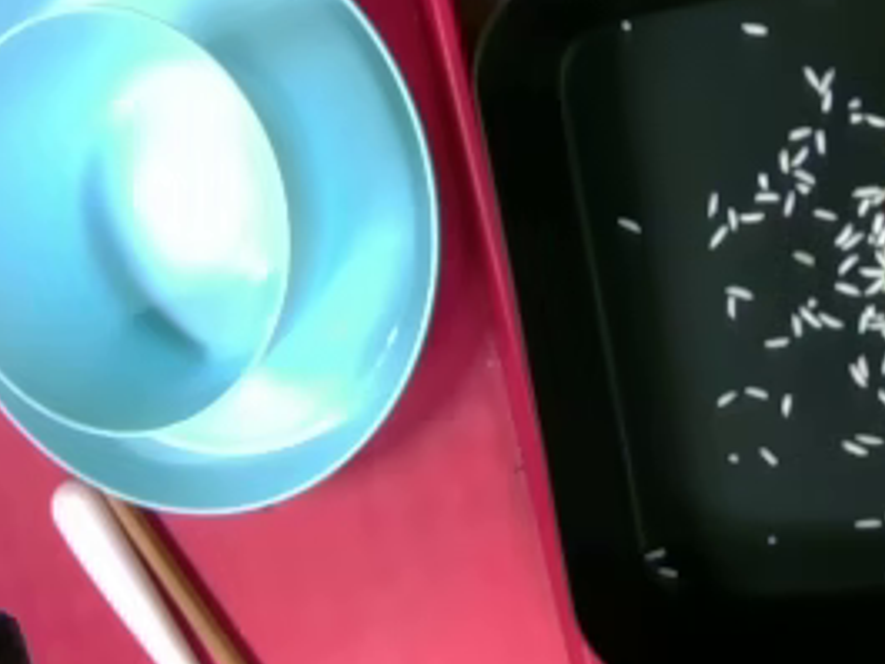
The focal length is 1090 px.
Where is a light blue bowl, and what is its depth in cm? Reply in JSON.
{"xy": [105, 171], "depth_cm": 34.8}
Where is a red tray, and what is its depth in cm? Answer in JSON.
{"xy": [385, 585], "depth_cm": 34.6}
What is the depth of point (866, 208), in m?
0.282
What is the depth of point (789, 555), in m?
0.305
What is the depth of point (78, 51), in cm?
31.5
